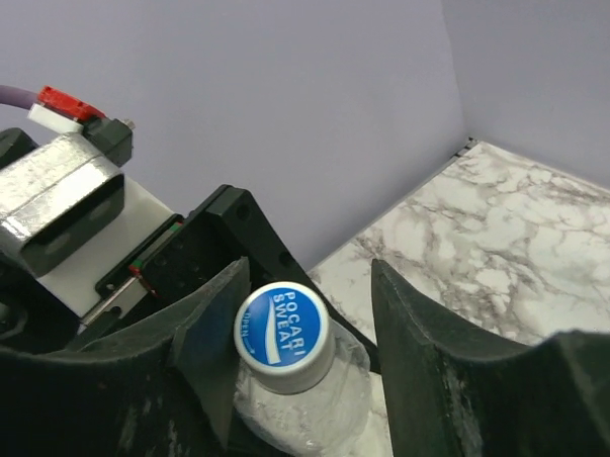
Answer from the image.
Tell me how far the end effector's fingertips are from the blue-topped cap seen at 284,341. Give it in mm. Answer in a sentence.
The blue-topped cap seen at 284,341 is 39 mm away.

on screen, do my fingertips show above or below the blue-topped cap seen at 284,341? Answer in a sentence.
In the picture, the fingertips are above the blue-topped cap seen at 284,341.

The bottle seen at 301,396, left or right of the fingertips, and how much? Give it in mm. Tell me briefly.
About 3 mm to the left, I think.

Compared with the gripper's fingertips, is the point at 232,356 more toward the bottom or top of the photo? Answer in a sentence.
The point at 232,356 is closer to the bottom edge than the gripper's fingertips.

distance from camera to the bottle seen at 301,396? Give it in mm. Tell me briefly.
About 134 mm from the camera.

